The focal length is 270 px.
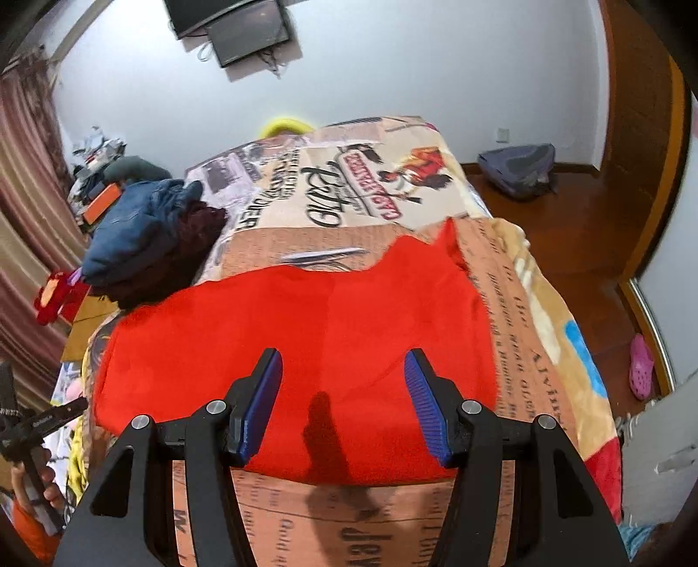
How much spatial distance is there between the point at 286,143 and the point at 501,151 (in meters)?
1.13

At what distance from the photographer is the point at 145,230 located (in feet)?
1.07

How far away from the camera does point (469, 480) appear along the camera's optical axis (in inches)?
1.81

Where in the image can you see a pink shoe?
(641, 367)

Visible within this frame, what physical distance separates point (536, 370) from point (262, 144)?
0.86 metres

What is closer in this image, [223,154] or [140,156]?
[223,154]

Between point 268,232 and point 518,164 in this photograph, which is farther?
point 518,164

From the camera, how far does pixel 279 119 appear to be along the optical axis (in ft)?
4.07

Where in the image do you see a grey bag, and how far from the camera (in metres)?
(519, 170), 1.029 metres

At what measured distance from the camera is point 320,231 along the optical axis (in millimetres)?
420

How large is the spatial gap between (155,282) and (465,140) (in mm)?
1605

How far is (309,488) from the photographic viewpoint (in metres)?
0.14

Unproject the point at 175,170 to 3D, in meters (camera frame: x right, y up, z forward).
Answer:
(-1.110, 0.794, 1.434)

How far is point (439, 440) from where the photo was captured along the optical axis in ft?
0.22

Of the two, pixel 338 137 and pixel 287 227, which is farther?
pixel 338 137

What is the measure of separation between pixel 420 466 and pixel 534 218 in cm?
136.0

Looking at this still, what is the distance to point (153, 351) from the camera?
10.95 inches

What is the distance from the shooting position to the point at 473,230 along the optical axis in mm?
320

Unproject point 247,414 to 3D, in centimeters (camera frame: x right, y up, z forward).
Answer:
(-2.8, -3.8, 7.2)
